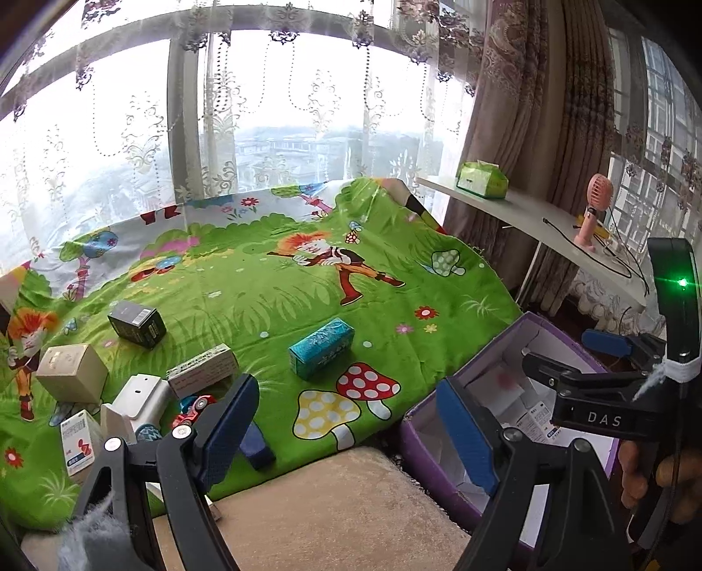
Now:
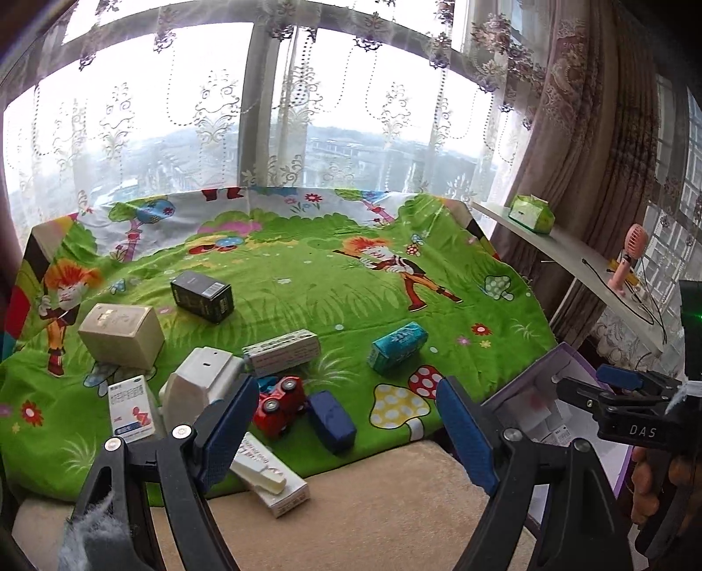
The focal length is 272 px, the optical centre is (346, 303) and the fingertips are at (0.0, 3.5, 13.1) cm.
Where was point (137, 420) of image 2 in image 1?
[81, 451]
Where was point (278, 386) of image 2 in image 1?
[193, 406]
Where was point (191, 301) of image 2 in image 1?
[127, 331]
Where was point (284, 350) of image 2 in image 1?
[199, 369]
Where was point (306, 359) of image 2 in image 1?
[225, 374]
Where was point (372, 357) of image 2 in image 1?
[292, 363]
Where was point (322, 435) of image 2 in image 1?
[239, 452]
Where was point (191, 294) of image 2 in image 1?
[124, 324]
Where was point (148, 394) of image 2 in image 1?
[90, 426]
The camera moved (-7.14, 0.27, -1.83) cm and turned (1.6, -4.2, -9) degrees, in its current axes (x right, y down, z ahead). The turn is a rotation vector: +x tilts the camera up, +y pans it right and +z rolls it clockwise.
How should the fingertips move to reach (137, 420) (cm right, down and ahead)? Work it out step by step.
In image 1: (81, 451)
Lens distortion: too large to triangulate
Estimated depth ≈ 14.9 cm
Right of the camera ≈ -16.2 cm
Down from the camera ≈ 9.0 cm
From the fingertips = (right, down, depth) − fingertips = (-16.2, 9.0, 14.9) − (0.0, 3.5, 13.1) = (-16.2, 5.5, 1.8) cm
Between the fingers? no
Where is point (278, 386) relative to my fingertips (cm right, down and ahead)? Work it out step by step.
In image 1: (193, 406)
Lens distortion: too large to triangulate
Estimated depth ≈ 22.0 cm
Right of the camera ≈ -5.8 cm
Down from the camera ≈ 7.0 cm
From the fingertips = (right, down, depth) − fingertips = (-5.8, 7.0, 22.0) − (0.0, 3.5, 13.1) = (-5.8, 3.5, 8.9) cm
Between the fingers? no
